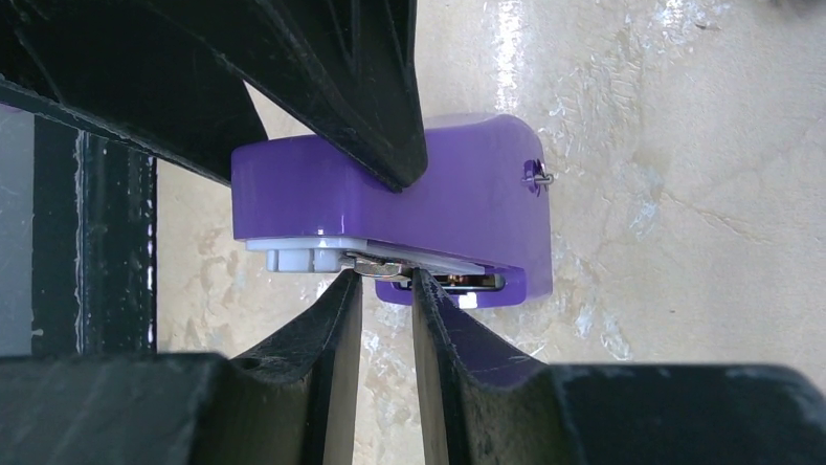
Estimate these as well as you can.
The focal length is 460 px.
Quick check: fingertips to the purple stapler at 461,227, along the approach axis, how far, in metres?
0.02 m
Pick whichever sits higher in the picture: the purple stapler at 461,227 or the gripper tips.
the purple stapler at 461,227
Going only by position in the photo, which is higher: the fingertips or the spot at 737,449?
the fingertips
